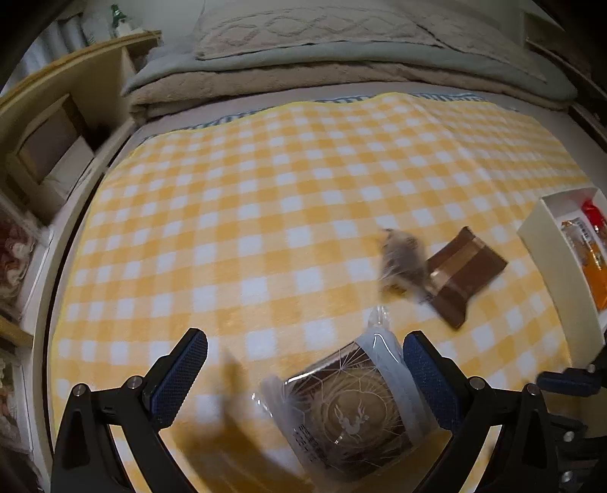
Please tell me the depth of the surface at (304,321) as seen from the camera.
(a) 42.4 cm
(b) 24.2 cm
(c) 13.8 cm
(d) 7.8 cm

(c)

So how far is the surface at (305,446) from the surface at (437,174)?
(a) 24.0 cm
(b) 37.8 cm

(a)

Is the surface at (161,379) less than 12 cm out from the lens?
(a) Yes
(b) No

(a)

From the camera, how far is the surface at (483,261)?
(a) 13.7 cm
(b) 3.3 cm
(c) 1.6 cm
(d) 6.8 cm

(a)

Tell me the distance between the camera and the surface at (244,320).
(a) 14.0 cm
(b) 27.7 cm
(c) 54.7 cm

(a)

is the surface at (305,446) further away than 4 cm from cam
(a) No
(b) Yes

(b)

The surface at (138,397) vs the surface at (437,174): is the first one farther from the camera?
(a) No
(b) Yes

(a)

